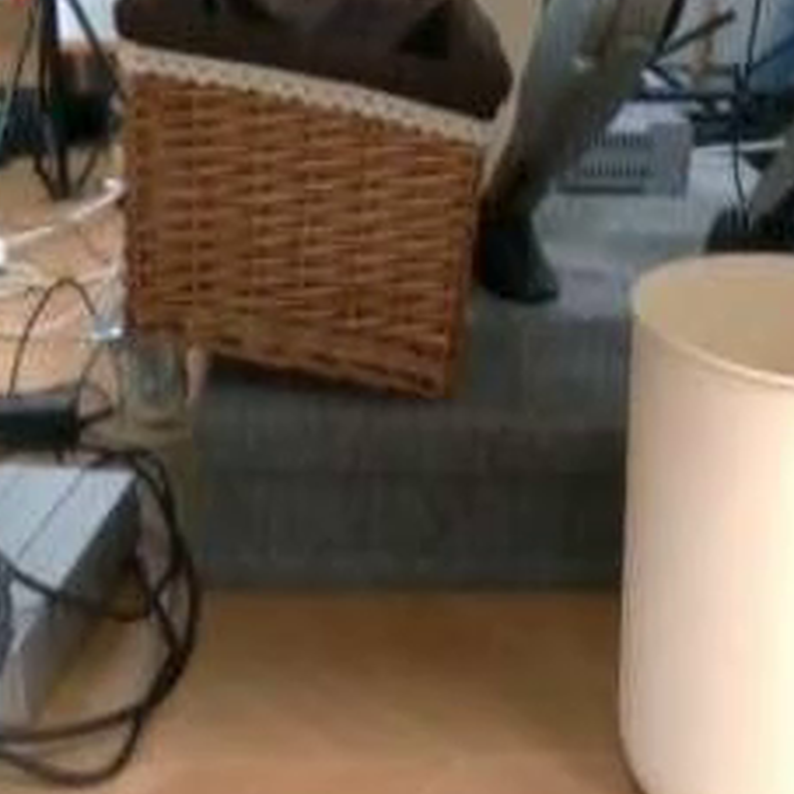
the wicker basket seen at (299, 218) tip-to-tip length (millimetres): 292
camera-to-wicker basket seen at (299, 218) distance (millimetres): 952
